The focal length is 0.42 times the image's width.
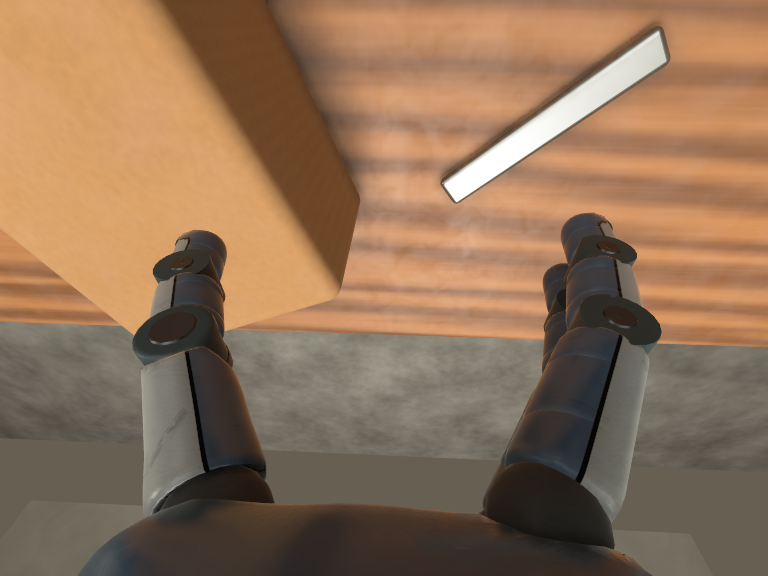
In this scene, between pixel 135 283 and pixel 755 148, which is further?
pixel 755 148

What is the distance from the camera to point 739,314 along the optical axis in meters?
0.486

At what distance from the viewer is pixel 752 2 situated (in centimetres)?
27.6

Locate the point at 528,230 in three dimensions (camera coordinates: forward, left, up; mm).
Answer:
(415, -177, 70)

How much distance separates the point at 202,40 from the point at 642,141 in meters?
0.396

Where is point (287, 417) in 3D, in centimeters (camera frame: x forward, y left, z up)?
(223.1, 63.5, -85.2)

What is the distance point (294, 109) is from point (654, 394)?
238.9 cm

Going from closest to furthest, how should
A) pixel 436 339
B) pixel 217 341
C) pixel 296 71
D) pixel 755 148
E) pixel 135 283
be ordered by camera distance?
pixel 217 341, pixel 135 283, pixel 296 71, pixel 755 148, pixel 436 339

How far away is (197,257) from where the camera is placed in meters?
0.101

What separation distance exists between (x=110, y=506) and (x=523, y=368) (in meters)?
4.279

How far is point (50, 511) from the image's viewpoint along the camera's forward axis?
11.197ft

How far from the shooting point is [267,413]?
7.252ft

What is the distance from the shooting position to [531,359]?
175.6 centimetres

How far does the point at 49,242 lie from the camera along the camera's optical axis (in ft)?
0.778

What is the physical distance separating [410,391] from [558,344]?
2007 mm

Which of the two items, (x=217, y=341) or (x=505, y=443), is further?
(x=505, y=443)

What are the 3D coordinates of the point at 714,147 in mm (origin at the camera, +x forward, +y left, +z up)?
(346, -337, 143)

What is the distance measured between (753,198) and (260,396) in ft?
7.248

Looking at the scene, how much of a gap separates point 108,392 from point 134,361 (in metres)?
0.459

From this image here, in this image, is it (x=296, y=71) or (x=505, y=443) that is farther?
(x=505, y=443)

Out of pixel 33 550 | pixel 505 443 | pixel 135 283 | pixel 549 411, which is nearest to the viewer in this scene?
pixel 549 411

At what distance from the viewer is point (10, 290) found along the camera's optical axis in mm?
519

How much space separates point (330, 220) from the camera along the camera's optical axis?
281mm
